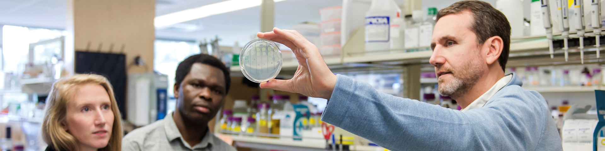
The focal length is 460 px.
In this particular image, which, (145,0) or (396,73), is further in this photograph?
(145,0)

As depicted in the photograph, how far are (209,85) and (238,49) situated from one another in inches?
33.9

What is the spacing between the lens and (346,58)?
211 centimetres

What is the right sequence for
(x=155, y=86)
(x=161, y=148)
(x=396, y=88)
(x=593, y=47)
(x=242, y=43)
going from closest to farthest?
(x=593, y=47) → (x=161, y=148) → (x=155, y=86) → (x=396, y=88) → (x=242, y=43)

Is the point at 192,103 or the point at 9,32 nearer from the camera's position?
the point at 192,103

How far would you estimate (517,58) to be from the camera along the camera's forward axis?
1.90 metres

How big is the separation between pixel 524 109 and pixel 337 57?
1252 millimetres

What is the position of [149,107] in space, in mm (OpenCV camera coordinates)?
(-1247, 260, 3738)

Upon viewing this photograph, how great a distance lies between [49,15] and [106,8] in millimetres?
5088

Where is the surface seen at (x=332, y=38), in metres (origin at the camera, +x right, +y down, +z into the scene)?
(0.15, -0.18, 2.25)

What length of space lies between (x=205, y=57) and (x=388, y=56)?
96cm

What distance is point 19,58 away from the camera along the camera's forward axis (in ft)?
29.9

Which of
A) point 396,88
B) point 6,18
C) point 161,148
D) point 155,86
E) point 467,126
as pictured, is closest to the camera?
point 467,126

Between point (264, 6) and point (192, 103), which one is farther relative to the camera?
point (264, 6)

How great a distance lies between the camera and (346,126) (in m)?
0.85

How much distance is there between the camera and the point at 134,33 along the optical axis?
403cm

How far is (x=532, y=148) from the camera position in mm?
1032

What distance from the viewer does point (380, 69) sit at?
254cm

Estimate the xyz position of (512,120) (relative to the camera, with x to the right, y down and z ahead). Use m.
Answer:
(0.43, 0.09, 0.94)

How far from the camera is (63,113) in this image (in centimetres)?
185

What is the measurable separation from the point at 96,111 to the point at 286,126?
994 millimetres

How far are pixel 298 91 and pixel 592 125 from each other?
1.14m

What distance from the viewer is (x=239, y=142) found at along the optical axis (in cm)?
276
